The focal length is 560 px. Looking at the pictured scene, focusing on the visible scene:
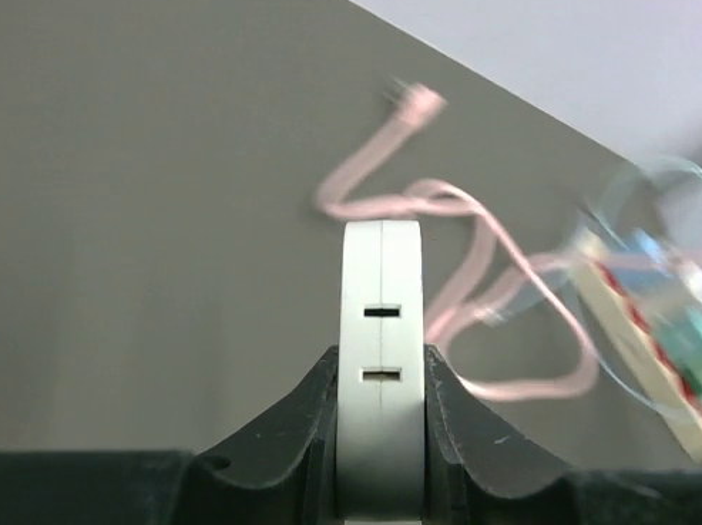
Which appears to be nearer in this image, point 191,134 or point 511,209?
point 191,134

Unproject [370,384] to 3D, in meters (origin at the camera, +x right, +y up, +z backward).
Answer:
(0.004, -0.023, -0.105)

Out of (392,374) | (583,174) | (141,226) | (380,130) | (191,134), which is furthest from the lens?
(583,174)

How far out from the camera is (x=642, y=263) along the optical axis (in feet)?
1.690

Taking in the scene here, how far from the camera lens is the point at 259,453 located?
0.079 meters

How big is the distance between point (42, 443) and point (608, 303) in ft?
1.595

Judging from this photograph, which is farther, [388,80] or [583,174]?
[583,174]

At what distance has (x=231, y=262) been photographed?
0.334 m

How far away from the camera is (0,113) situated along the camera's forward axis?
0.297 meters

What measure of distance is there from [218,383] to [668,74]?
2.079ft

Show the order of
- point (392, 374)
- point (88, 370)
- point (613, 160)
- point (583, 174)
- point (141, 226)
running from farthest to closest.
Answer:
point (613, 160) → point (583, 174) → point (141, 226) → point (88, 370) → point (392, 374)

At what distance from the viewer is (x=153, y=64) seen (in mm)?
368

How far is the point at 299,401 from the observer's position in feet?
0.340

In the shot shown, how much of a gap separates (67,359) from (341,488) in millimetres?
206

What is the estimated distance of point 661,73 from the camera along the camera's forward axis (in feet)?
2.102

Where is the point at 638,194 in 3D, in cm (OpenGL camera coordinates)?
(39.6, 9.4, -74.6)

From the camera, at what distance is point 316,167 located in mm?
411

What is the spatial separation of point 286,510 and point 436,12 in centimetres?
57.3

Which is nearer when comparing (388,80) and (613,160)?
(388,80)

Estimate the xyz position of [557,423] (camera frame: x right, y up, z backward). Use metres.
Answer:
(0.169, -0.131, -0.440)

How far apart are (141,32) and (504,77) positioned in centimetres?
41.2

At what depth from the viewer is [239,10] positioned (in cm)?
44.1

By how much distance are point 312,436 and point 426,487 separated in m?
0.031
